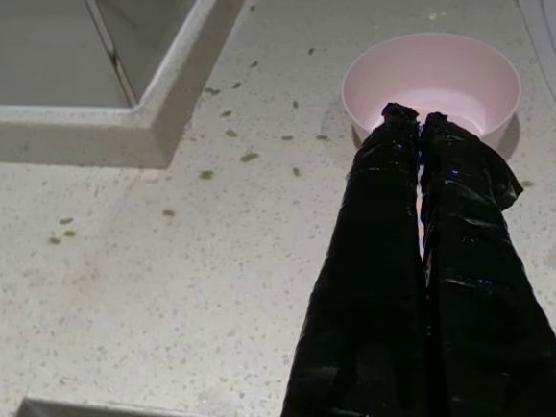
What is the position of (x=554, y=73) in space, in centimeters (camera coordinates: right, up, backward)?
(21.0, 10.2, -45.9)

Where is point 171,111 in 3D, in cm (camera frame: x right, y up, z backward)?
(-7.3, 6.7, -45.2)

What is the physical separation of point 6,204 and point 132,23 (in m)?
0.151

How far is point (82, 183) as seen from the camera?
1.489 feet

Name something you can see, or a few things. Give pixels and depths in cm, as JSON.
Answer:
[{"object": "bowl", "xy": [431, 73], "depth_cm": 45.0}]

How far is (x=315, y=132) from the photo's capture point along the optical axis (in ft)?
1.492

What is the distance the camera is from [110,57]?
0.404 meters

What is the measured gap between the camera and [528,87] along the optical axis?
17.91 inches

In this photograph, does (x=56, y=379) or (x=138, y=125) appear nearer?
(x=56, y=379)

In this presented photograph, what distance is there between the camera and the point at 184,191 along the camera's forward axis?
1.423 ft

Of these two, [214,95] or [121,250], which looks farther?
[214,95]

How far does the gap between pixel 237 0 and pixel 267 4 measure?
0.028 metres

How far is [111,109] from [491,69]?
0.259m

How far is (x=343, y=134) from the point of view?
0.449m

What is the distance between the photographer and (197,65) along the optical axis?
49.5 centimetres

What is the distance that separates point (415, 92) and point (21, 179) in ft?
0.936

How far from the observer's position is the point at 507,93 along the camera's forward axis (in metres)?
0.411
